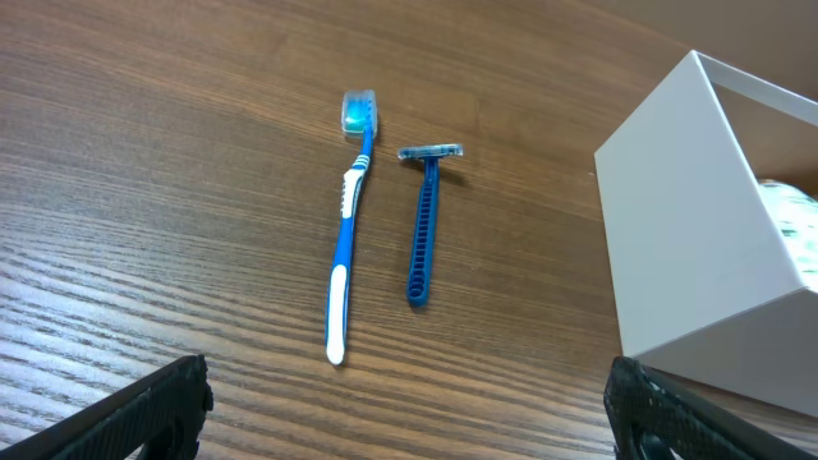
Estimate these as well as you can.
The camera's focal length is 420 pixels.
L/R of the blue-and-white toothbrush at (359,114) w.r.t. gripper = Left
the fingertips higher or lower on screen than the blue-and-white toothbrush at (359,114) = Lower
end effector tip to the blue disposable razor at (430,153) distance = 201 millimetres
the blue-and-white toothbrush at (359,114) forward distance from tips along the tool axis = 217 millimetres
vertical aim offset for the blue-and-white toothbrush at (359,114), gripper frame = Up by 20 millimetres
